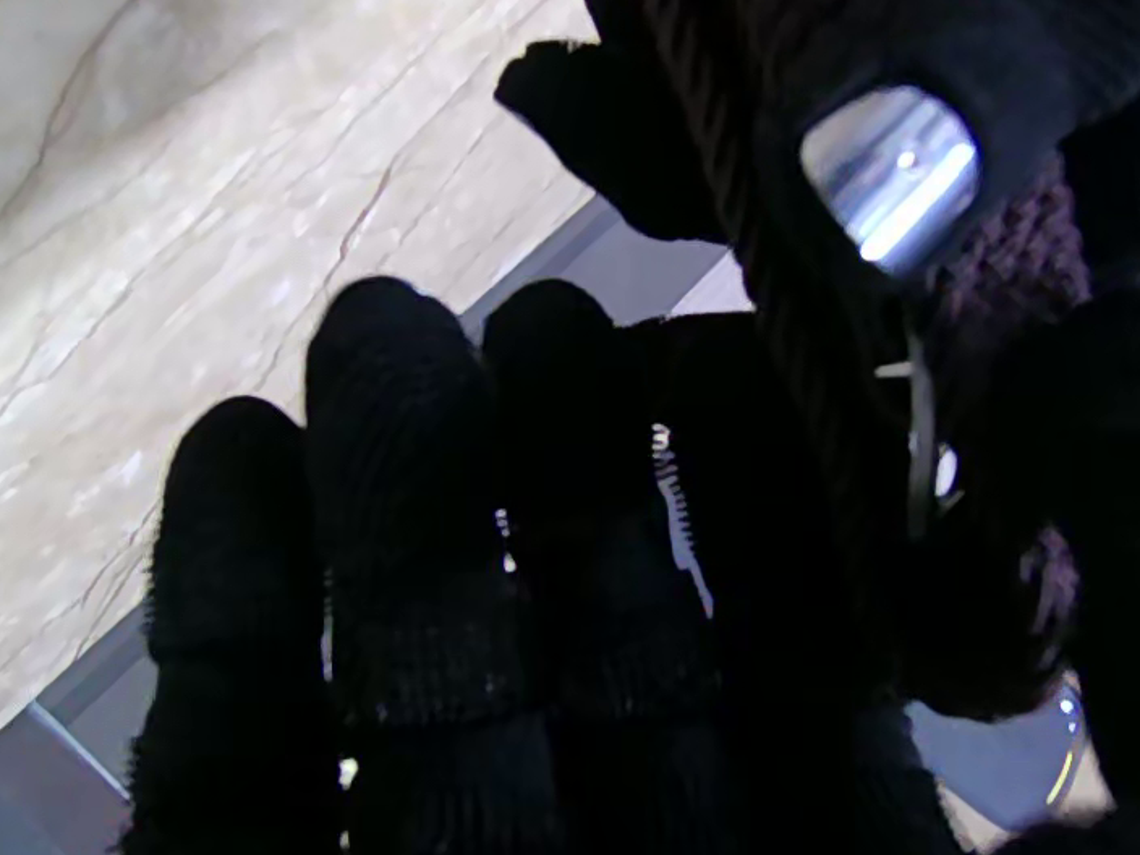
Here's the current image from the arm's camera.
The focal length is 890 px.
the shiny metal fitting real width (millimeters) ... 13
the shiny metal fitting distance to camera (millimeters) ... 77
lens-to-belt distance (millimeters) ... 89
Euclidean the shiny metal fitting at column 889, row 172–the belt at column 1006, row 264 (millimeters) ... 20
